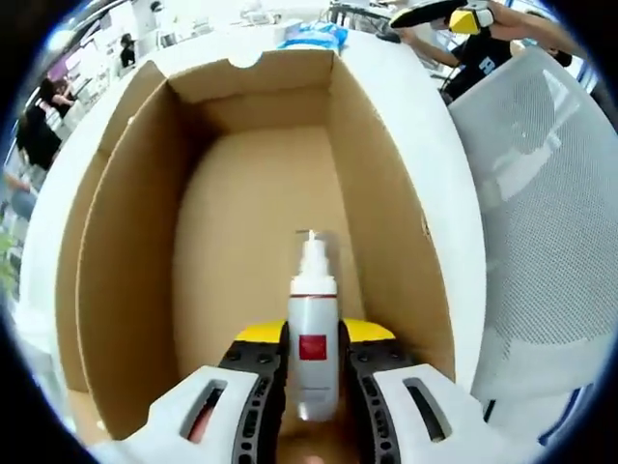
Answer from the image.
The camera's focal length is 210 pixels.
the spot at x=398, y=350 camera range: 2.9in.
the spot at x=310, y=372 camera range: 3.5in.
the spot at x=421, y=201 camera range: 6.9in.
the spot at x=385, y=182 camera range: 3.5in.
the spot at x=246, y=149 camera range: 7.1in.
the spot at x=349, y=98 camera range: 4.6in.
